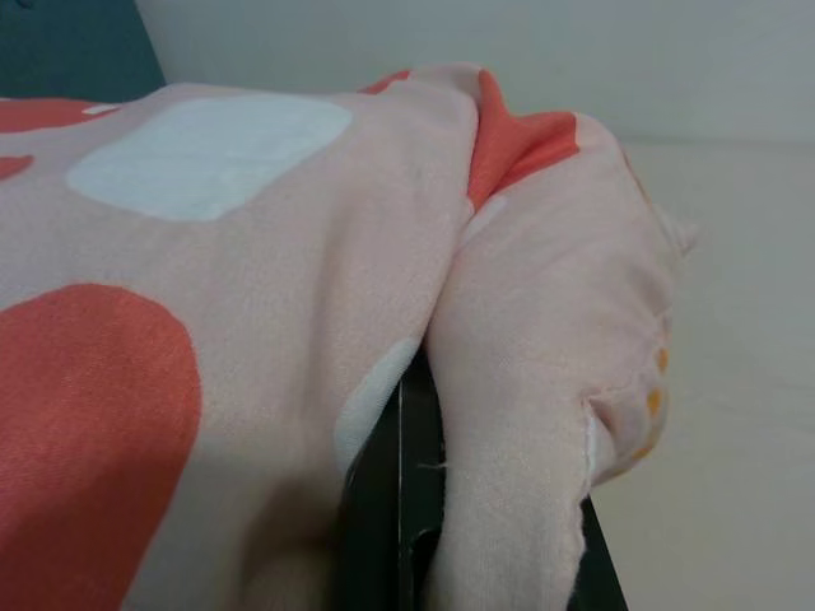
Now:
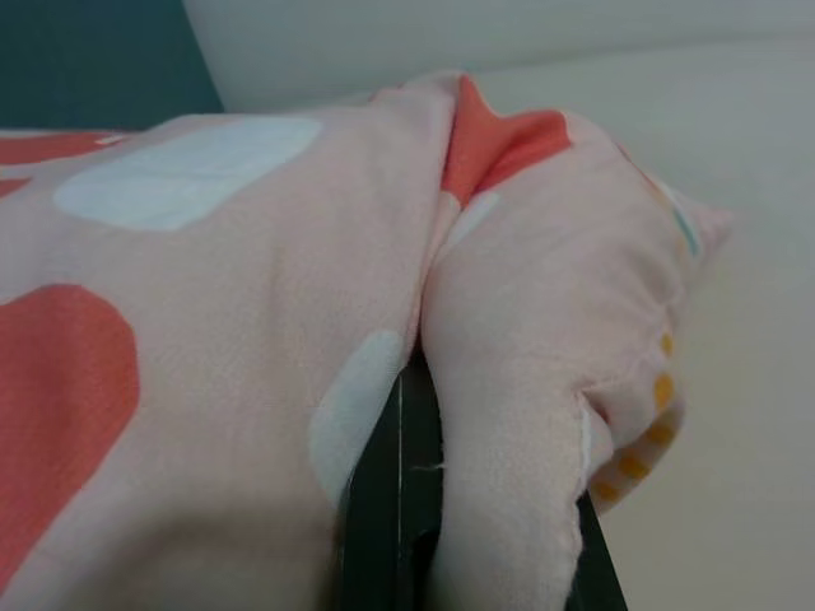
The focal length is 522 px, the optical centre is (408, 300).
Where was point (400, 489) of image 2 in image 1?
on the gripper
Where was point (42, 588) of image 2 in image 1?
out of view
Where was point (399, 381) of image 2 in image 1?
on the gripper
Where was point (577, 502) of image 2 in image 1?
on the gripper
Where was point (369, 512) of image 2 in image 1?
on the gripper
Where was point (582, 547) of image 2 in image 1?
on the gripper
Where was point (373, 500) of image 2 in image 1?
on the gripper
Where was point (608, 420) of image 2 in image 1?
on the gripper
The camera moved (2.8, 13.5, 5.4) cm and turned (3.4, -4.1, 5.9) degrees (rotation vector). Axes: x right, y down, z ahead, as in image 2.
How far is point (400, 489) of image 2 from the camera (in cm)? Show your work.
In image 1: it moves with the camera, so can't triangulate
Depth ≈ 6.8 cm
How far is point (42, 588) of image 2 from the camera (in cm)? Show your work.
In image 1: out of view, so can't triangulate
Depth ≈ 5.9 cm
